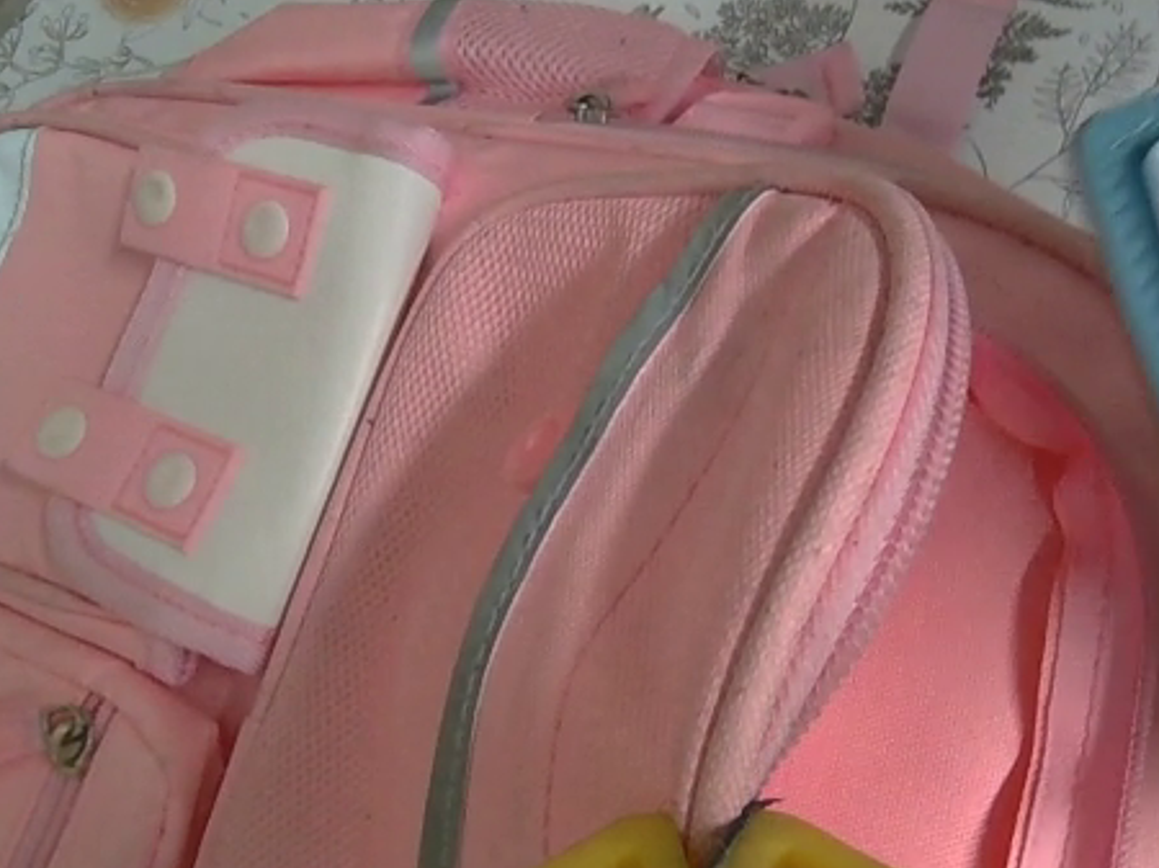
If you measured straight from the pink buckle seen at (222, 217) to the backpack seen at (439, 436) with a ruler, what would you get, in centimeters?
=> About 8.0 centimeters.
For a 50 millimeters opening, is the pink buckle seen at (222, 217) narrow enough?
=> yep
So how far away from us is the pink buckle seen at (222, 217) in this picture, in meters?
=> Close to 0.220 meters.
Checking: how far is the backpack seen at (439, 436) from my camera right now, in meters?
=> Close to 0.191 meters.
